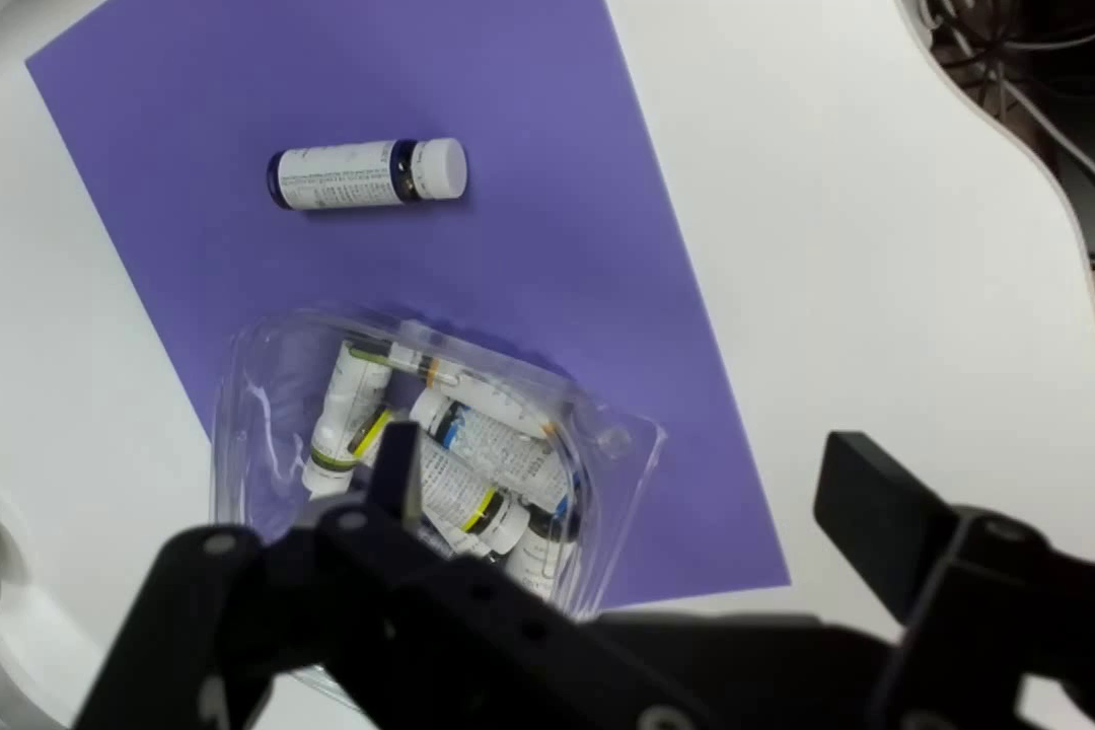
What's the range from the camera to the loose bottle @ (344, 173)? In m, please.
Looks like 0.284m.
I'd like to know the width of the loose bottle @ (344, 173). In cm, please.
The loose bottle @ (344, 173): about 2.4cm.
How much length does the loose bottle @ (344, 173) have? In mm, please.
My estimate is 82mm.
